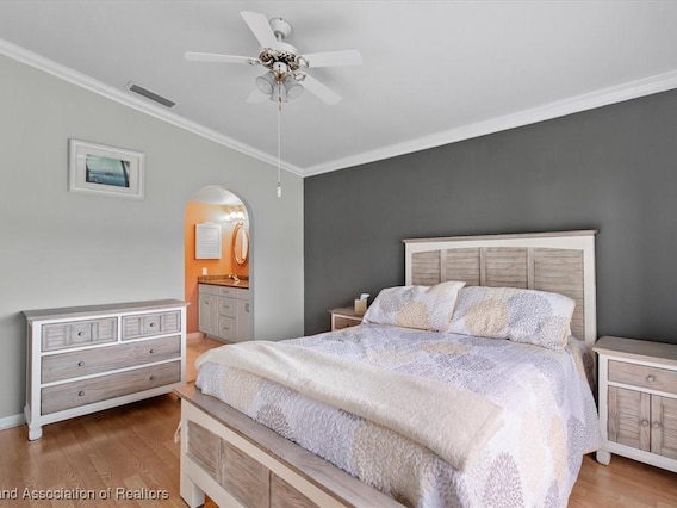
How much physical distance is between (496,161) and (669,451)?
225 centimetres

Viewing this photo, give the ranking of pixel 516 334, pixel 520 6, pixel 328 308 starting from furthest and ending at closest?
pixel 328 308 > pixel 516 334 > pixel 520 6

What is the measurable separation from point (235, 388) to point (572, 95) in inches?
117

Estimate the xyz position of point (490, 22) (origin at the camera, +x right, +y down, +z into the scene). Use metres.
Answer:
(0.85, -1.30, 2.02)

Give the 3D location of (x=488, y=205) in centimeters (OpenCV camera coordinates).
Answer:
(132, -43, 318)

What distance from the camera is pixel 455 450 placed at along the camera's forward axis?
104cm

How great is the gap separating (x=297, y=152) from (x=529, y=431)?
3.64 meters

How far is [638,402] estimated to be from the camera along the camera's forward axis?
211 cm

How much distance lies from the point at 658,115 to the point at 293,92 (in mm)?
2410

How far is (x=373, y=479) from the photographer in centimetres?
115

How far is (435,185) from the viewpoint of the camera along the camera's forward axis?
3.54 metres

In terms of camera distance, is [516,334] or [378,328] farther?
[378,328]

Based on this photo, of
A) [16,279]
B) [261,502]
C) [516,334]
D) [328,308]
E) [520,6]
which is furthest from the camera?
[328,308]

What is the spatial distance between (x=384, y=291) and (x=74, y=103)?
3154 mm

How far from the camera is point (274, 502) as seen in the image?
1395 millimetres

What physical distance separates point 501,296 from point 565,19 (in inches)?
66.1

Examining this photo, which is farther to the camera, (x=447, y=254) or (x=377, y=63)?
(x=447, y=254)

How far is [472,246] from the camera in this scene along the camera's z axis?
3.17 meters

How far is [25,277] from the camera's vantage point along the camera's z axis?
9.23 feet

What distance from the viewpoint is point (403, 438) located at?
1.16 metres

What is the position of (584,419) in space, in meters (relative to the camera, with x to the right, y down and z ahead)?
(1.39, 0.93, 2.04)

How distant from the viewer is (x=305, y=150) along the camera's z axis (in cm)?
418
